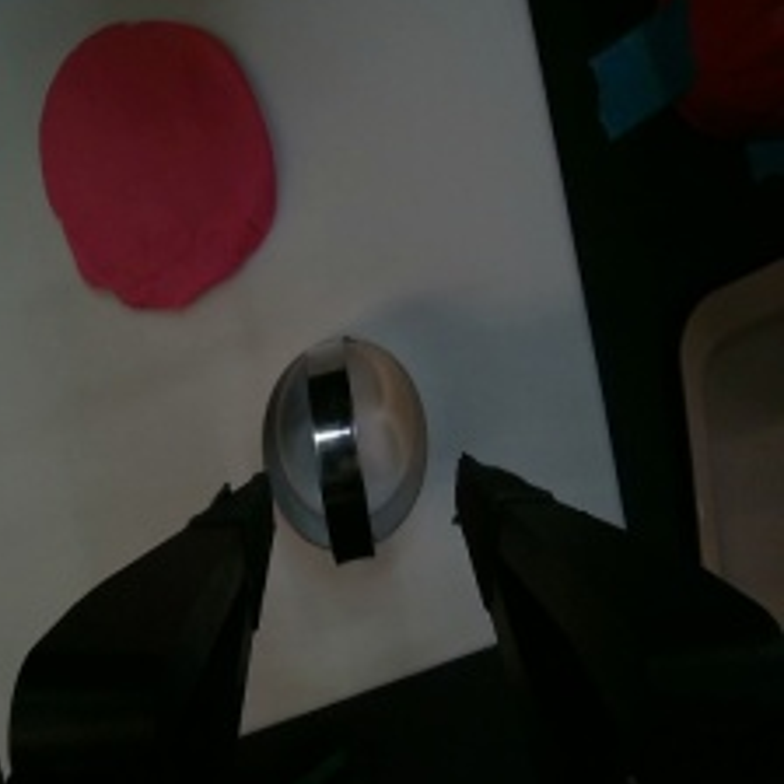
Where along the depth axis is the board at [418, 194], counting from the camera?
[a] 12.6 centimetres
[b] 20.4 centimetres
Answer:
b
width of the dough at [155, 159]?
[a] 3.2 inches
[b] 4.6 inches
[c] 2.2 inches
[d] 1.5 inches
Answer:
a
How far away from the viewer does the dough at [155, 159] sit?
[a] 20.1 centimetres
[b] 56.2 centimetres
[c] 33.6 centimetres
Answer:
a
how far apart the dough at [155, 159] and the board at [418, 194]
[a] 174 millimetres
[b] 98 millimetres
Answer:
b
